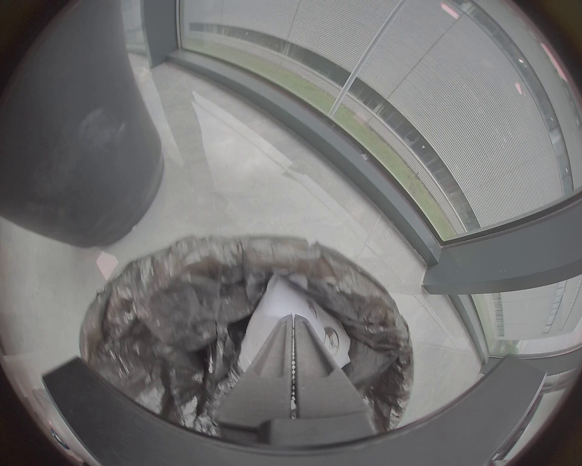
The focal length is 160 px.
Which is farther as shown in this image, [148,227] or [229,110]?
[229,110]

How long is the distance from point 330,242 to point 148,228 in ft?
1.215

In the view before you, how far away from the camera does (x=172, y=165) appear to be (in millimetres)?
276

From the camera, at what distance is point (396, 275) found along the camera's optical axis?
0.365 m

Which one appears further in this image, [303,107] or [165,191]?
[303,107]

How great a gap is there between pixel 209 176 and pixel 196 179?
2.7cm

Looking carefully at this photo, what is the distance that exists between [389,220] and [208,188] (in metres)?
0.459

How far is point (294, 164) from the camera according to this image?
355mm

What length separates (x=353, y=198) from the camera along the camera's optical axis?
1.242ft

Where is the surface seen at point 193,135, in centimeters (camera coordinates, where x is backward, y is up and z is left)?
(-30.5, 23.9, 23.4)

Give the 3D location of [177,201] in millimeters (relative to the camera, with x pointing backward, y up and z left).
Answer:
(-263, 63, 219)

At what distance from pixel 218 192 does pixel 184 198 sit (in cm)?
7.0

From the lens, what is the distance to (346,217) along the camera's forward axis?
0.358 meters

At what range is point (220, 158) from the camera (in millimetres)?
310

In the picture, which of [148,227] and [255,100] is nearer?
[148,227]

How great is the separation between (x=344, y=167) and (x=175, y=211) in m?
0.399

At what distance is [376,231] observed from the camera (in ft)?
1.227

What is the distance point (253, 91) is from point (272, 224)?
38.8cm

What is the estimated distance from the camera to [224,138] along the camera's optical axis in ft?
1.066

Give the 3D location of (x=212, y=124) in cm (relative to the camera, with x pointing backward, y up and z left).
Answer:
(-32.5, 28.0, 19.9)

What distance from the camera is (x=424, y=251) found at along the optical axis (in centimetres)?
37.9
